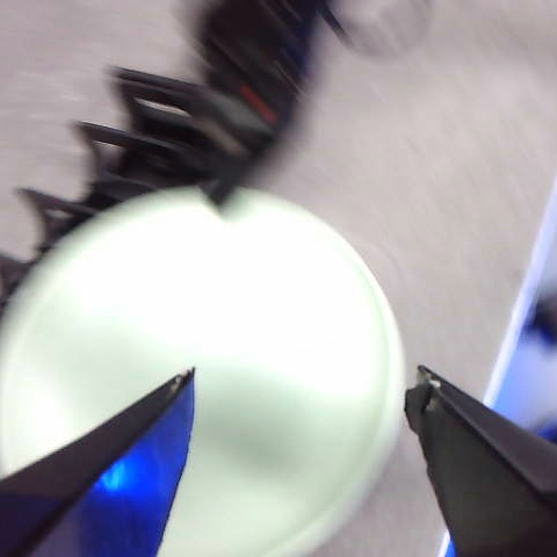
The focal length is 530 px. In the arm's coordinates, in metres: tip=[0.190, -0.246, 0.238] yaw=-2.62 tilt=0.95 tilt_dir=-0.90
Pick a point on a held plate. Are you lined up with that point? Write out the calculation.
Held plate: at (261, 337)
Going straight down, the gripper lands at: (381, 523)
Error right in the picture ≈ -0.050 m
Error up in the picture ≈ 0.082 m
Picture right, in the arm's axes = (cos(yaw), sin(yaw)) = (cos(-2.62), sin(-2.62)) = (-0.867, -0.498)
Picture up, in the arm's axes = (-sin(yaw), cos(yaw)) = (0.498, -0.867)
Move = error right * picture right + error up * picture up = -0.050 * (-0.867, -0.498) + 0.082 * (0.498, -0.867) = (0.084, -0.046) m
Target = tip + move = (0.190, -0.246) + (0.084, -0.046) = (0.274, -0.292) m
Length of the move = sqrt(0.084^2 + (-0.046)^2) = 0.096 m
Lined up (within 0.02 m)? 0.096 >= 0.02, so no
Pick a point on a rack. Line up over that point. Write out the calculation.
Rack: at (123, 152)
Going straight down, the gripper lands at: (381, 523)
Error right in the picture ≈ -0.195 m
Error up in the picture ≈ 0.298 m
Picture right, in the arm's axes = (cos(yaw), sin(yaw)) = (cos(-2.62), sin(-2.62)) = (-0.867, -0.498)
Picture up, in the arm's axes = (-sin(yaw), cos(yaw)) = (0.498, -0.867)
Move = error right * picture right + error up * picture up = -0.195 * (-0.867, -0.498) + 0.298 * (0.498, -0.867) = (0.317, -0.161) m
Target = tip + move = (0.190, -0.246) + (0.317, -0.161) = (0.507, -0.407) m
Length of the move = sqrt(0.317^2 + (-0.161)^2) = 0.356 m
Lined up before moving (within 0.02 m)? 0.356 >= 0.02, so no
